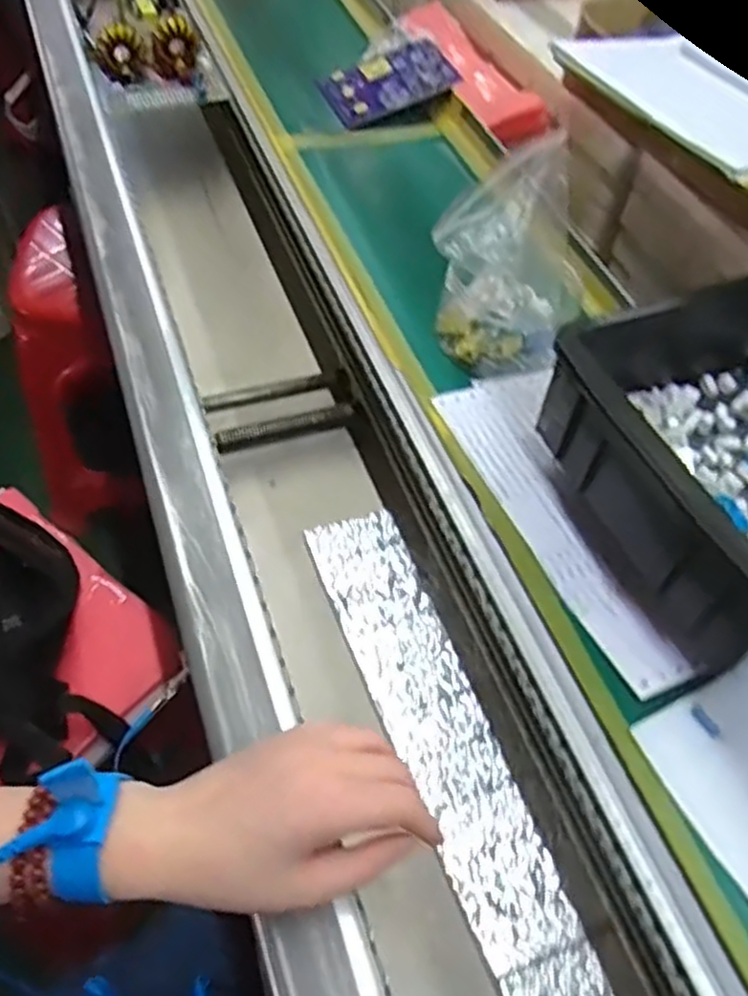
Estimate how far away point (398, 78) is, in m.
0.755
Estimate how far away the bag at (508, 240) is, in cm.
52.4
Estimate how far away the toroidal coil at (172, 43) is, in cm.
77.9
